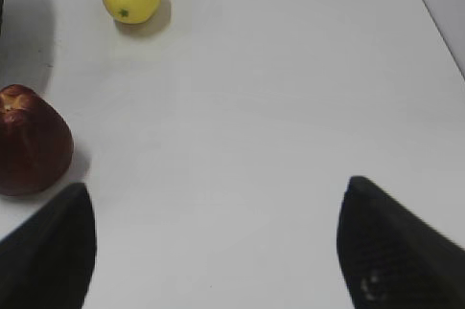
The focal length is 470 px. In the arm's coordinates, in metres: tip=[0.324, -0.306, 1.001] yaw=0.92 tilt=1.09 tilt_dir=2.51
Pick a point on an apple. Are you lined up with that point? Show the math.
Apple: pixel (21, 138)
Going straight down, the gripper lands: below the picture
Gap right in the picture ≈ -0.136 m
Gap up in the picture ≈ 0.135 m
Picture right, in the arm's axes = (cos(yaw), sin(yaw)) = (cos(0.92), sin(0.92)) = (0.606, 0.796)
Picture up, in the arm's axes = (-sin(yaw), cos(yaw)) = (-0.796, 0.606)
Move = gap right × picture right + gap up × picture up = -0.136 × (0.606, 0.796) + 0.135 × (-0.796, 0.606) = (-0.190, -0.026) m
Target = tip + move = (0.324, -0.306) + (-0.190, -0.026) = (0.134, -0.332) m
Distance to move = √((-0.190)² + (-0.026)²) = 0.192 m
Lined up (within 0.02 m)? 0.192 ≥ 0.02, so no
